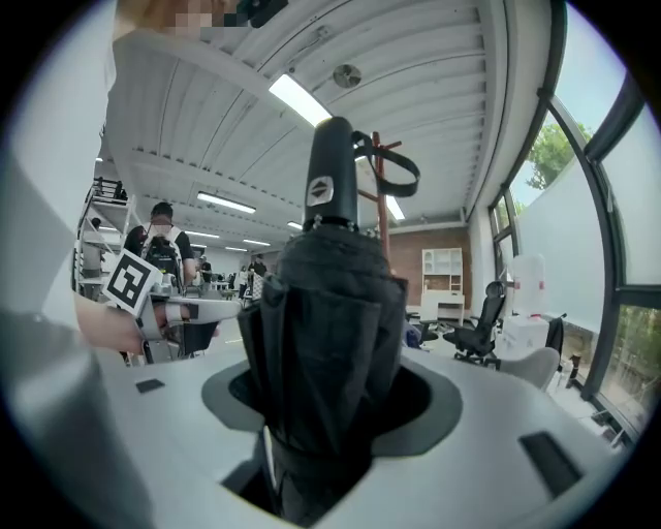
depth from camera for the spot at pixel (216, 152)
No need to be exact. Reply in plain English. About 6 feet.
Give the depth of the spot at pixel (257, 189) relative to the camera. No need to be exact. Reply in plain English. Estimated at 10 feet.
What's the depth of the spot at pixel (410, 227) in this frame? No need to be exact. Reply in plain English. About 14 feet from the camera.
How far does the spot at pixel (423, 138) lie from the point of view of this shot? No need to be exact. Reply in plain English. Close to 5 feet.
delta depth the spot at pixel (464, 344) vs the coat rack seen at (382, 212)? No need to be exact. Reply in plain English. The spot at pixel (464, 344) is farther by 3 feet.
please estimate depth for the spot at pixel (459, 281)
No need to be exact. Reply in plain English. Roughly 12 feet.
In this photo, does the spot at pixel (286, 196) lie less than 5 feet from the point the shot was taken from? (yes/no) No.
